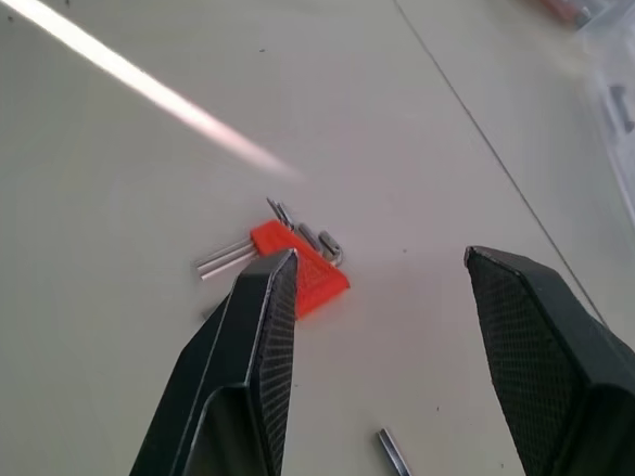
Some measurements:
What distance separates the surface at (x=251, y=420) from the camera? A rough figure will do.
That's 6 cm.
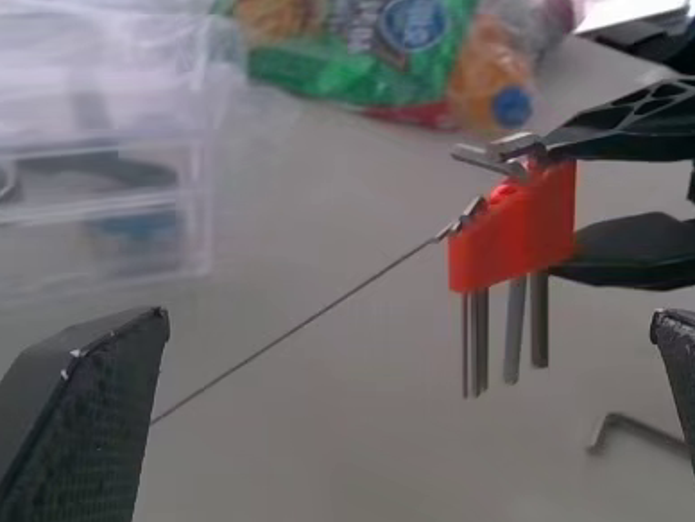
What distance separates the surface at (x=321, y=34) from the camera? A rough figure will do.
That's 56 cm.
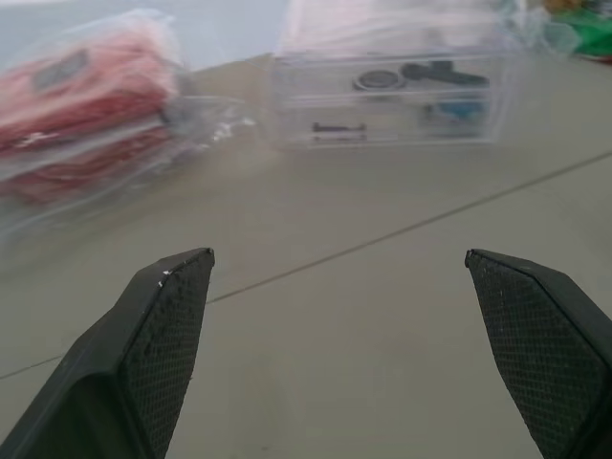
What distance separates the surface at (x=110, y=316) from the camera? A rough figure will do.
That's 6 cm.
